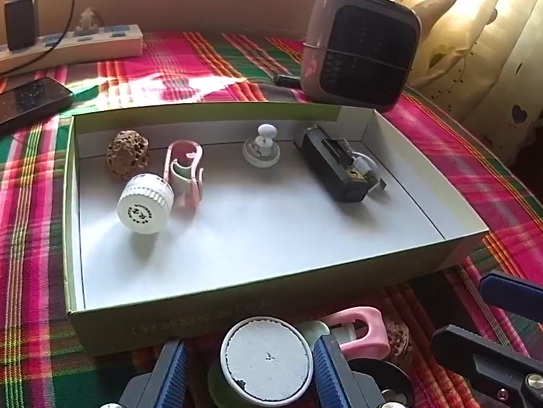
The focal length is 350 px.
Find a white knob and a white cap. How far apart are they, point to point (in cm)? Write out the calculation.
White knob: pixel (263, 147), depth ≈ 22.2 cm
White cap: pixel (144, 204), depth ≈ 16.3 cm
Difference across the image ≈ 7.6 cm
Depth difference = 22.2 - 16.3 = 5.9 cm
Total distance = √(difference across the image² + depth difference²) = √(7.6² + 5.9²) = 9.6 cm
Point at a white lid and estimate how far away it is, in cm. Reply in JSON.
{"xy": [264, 361], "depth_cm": 11.6}
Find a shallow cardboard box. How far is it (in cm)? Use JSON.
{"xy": [464, 243], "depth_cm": 18.4}
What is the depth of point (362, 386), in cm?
8.8
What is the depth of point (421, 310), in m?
0.185
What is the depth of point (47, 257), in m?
0.160
